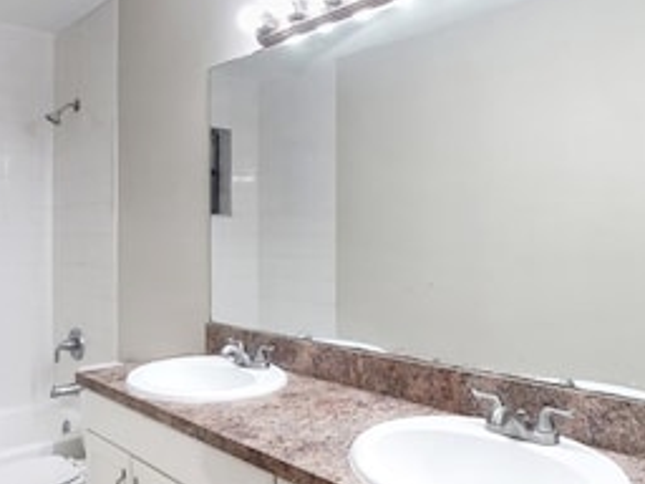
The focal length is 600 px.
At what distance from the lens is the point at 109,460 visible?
5.70ft

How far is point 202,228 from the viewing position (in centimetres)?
215

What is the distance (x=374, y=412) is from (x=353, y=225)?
584 millimetres

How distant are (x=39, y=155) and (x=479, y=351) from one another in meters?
2.67

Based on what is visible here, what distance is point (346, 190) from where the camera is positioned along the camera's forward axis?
1824mm

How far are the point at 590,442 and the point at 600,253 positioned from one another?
15.4 inches

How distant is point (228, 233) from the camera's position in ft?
6.90

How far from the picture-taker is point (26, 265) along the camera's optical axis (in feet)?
10.3

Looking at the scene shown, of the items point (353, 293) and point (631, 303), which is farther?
point (353, 293)

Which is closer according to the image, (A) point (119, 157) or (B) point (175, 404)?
(B) point (175, 404)

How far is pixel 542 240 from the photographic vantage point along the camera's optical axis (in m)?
1.38

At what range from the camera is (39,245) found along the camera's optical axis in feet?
10.4

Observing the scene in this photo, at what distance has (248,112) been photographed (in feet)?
6.81

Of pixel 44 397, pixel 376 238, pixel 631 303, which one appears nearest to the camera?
pixel 631 303

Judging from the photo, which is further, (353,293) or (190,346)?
(190,346)

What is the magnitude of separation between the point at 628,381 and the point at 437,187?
66 centimetres

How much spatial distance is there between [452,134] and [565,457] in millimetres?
824

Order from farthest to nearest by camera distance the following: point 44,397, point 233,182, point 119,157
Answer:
point 44,397
point 119,157
point 233,182

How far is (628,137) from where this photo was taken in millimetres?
1247

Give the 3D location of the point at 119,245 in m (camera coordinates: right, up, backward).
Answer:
(-0.90, -0.02, -2.63)

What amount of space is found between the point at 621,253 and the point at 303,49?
1.12 meters

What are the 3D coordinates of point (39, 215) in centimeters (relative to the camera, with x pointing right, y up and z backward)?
(-152, 14, -318)

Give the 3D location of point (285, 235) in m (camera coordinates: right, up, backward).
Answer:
(-0.12, 0.02, -1.97)
